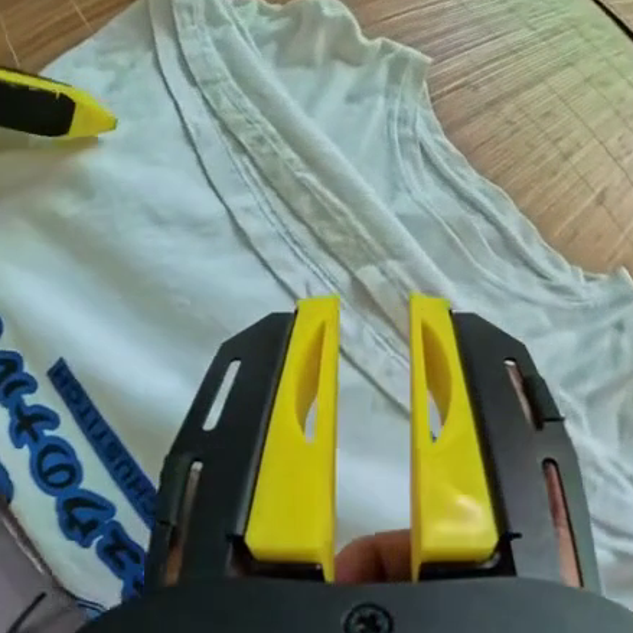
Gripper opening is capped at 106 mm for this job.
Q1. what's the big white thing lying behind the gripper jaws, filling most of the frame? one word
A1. Shirt

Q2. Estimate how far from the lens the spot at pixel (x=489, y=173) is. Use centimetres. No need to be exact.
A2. It's about 28 cm away.

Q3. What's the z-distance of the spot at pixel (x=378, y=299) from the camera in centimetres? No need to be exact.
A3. About 24 cm.

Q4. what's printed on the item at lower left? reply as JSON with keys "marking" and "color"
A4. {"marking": "lettering", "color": "blue"}

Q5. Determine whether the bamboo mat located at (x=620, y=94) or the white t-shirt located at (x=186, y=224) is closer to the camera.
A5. The white t-shirt is nearer.

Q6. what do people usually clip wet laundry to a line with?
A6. Clothes pegs

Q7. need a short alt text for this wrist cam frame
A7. Yellow-tipped gripper over a white shirt

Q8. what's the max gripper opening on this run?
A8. 106 mm

